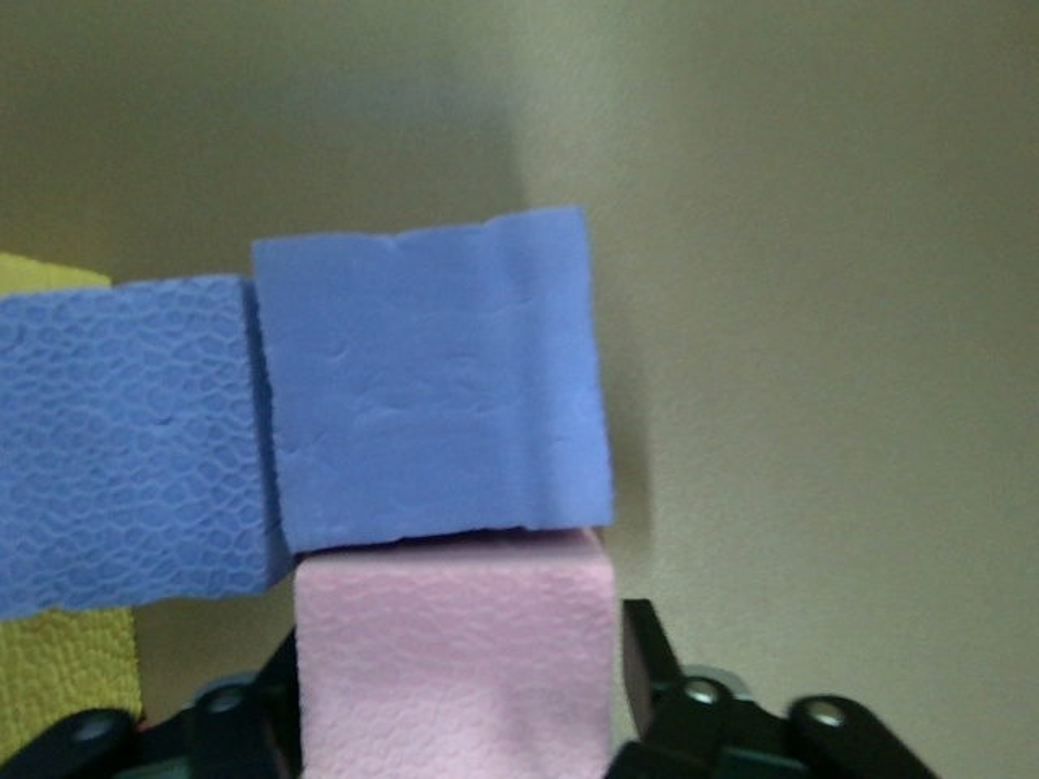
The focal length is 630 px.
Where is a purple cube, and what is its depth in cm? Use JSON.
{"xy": [431, 380], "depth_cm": 11.6}
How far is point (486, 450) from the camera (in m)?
0.117
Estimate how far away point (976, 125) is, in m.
0.181
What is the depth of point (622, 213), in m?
0.178
